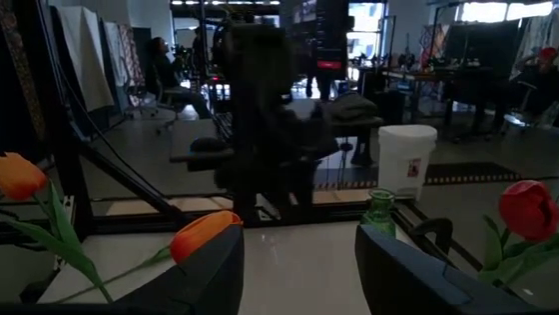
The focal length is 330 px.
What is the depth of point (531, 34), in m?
4.504
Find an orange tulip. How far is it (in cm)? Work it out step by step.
Position in the image: (20, 178)
Edges: (4, 156), (31, 194)
Size in the image = √((31 − 4)² + (194 − 156)²) = 47 px
Actual size ≈ 4.2 cm
Distance from the camera = focal length × actual size ÷ size in the image = 330 × 4.2 ÷ 47 = 29.5 cm
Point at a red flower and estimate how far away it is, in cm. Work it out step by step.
Position in the image: (530, 213)
Edges: (513, 184), (545, 239)
Size in the image = √((545 − 513)² + (239 − 184)²) = 64 px
Actual size ≈ 4.0 cm
Distance from the camera = focal length × actual size ÷ size in the image = 330 × 4.0 ÷ 64 = 20.6 cm
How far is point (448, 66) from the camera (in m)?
4.182
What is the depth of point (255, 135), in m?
0.400
